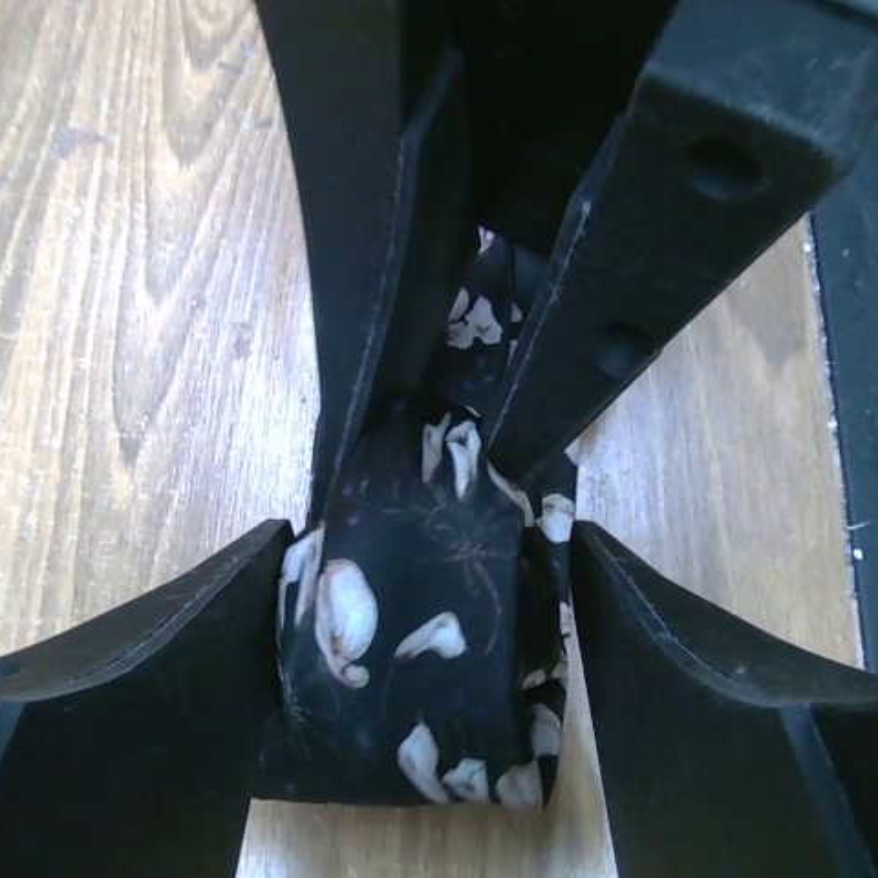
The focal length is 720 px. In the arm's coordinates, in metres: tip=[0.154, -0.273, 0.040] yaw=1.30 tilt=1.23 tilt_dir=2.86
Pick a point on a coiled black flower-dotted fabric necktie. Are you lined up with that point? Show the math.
Coiled black flower-dotted fabric necktie: pixel (425, 617)
Spot straight below the gripper: (433, 538)
Error right in the image ≈ -0.001 m
Error up in the image ≈ -0.020 m
Image right, in the arm's axes = (cos(yaw), sin(yaw)) = (cos(1.30), sin(1.30)) = (0.267, 0.964)
Image up, in the arm's axes = (-sin(yaw), cos(yaw)) = (-0.964, 0.267)
Move = error right * image right + error up * image up = -0.001 * (0.267, 0.964) + (-0.020) * (-0.964, 0.267) = (0.019, -0.006) m
Target = tip + move = (0.154, -0.273) + (0.019, -0.006) = (0.173, -0.279) m
Length of the move = sqrt(0.019^2 + (-0.006)^2) = 0.01992 m
Lined up (within 0.02 m)? 0.01992 < 0.02, so yes
